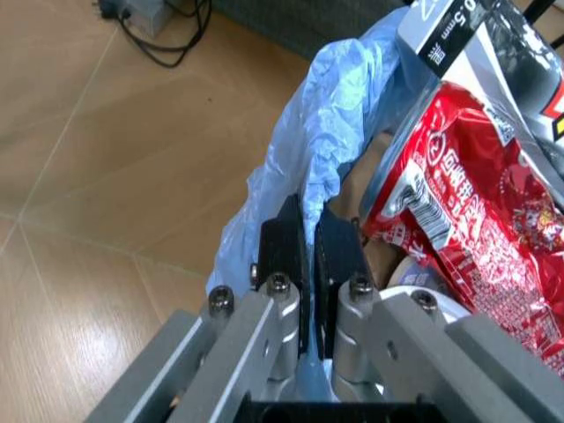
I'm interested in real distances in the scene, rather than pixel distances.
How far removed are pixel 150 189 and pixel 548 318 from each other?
2.023ft

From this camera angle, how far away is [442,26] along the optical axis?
0.10 metres

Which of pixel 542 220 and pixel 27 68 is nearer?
pixel 542 220

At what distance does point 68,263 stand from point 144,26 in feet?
1.56

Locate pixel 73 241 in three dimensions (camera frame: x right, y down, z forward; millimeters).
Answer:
(-374, 39, 515)

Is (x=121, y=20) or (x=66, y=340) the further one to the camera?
(x=121, y=20)

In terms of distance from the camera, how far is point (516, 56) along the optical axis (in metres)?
0.10

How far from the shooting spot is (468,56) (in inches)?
3.85

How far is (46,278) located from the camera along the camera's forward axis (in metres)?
0.48

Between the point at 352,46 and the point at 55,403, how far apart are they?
56.0cm

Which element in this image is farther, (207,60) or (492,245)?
(207,60)

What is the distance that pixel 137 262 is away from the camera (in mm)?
539

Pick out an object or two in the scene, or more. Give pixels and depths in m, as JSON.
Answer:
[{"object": "red snack wrapper", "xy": [479, 229], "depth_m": 0.103}]

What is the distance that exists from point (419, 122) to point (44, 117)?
0.72m

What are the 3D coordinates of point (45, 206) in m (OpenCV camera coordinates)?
(-0.430, -0.010, 0.520)

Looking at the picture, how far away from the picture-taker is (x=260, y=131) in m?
0.74

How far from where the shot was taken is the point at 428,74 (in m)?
0.10

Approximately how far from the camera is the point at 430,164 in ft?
0.31
